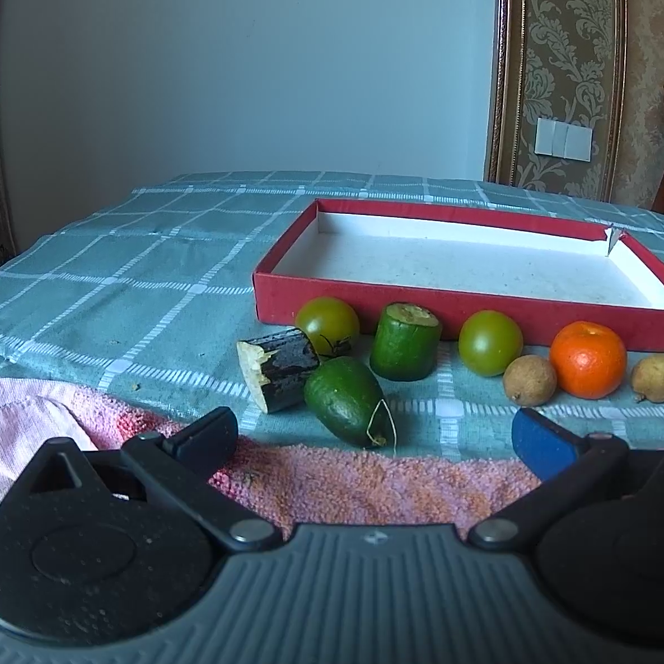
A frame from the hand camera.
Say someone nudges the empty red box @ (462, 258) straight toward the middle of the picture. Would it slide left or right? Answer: left
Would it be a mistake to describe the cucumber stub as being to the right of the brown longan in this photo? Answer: yes
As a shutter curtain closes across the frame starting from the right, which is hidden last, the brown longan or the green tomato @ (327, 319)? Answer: the green tomato
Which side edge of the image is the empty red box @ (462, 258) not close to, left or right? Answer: left
